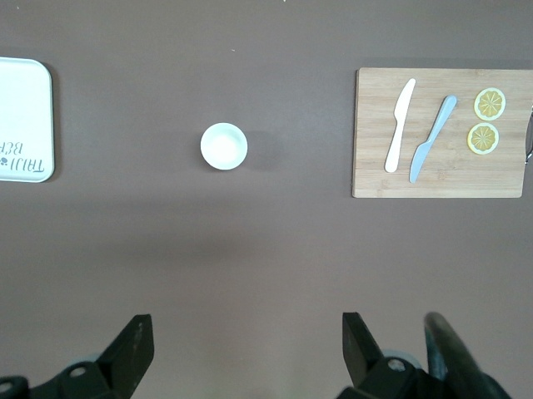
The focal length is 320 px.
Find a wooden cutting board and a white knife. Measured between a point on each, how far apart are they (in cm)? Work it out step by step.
Wooden cutting board: pixel (454, 172), depth ≈ 61.0 cm
White knife: pixel (400, 111), depth ≈ 58.6 cm
Difference across the image ≈ 15.6 cm
Depth difference = 61.0 - 58.6 = 2.4 cm
Distance = √(difference across the image² + depth difference²) = √(15.6² + 2.4²) = 15.8 cm
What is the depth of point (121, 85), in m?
0.587
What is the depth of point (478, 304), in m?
0.655
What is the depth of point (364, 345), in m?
0.118
